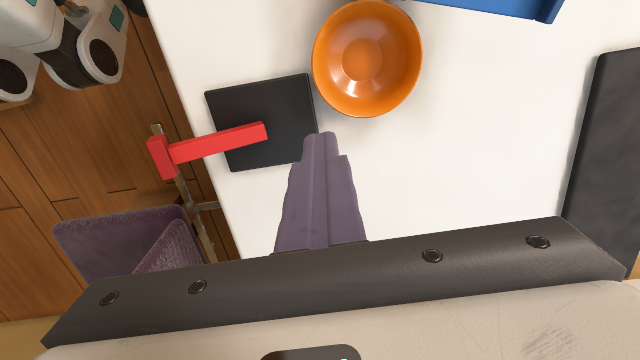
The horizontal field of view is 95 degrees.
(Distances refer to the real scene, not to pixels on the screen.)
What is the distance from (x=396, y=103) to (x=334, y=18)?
116mm

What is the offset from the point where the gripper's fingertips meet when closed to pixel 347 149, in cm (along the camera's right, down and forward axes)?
(3.8, -2.3, 22.3)

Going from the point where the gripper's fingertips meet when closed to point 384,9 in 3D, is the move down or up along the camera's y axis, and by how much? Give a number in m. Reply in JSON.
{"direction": "up", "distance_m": 0.159}

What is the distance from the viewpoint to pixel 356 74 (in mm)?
377

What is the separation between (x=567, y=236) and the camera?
69 millimetres

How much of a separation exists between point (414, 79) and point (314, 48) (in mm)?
118

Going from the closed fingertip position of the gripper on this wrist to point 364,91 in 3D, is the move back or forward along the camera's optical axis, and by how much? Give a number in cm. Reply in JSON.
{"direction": "forward", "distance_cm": 17.3}

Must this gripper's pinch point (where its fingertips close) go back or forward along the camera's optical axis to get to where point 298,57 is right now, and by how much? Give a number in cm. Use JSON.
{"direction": "forward", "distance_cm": 16.7}

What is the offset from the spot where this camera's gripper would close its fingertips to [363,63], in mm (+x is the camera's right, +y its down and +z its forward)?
(53, -124, 164)

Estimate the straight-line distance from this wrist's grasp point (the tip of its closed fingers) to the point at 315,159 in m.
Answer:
0.05

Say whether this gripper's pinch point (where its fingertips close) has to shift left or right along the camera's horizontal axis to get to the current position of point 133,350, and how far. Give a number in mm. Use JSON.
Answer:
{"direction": "left", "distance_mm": 40}

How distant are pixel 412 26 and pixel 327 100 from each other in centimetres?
11.8

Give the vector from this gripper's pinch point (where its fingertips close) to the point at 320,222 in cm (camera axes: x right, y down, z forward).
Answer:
(-0.1, 3.7, -9.7)

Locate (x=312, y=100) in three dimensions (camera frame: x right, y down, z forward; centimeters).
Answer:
(-1.0, -10.5, 39.2)

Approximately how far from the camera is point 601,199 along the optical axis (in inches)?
17.84

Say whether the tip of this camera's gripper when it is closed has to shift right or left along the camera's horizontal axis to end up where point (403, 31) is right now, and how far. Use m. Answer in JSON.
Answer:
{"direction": "right", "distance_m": 0.092}

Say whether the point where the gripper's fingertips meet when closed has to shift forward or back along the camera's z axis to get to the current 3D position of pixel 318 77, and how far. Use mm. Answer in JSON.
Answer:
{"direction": "forward", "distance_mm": 138}

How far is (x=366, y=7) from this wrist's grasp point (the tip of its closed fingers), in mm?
201

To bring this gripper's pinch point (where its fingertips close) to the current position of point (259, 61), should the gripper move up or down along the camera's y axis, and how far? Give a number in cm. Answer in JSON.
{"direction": "up", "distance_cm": 12.9}

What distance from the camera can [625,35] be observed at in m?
0.36
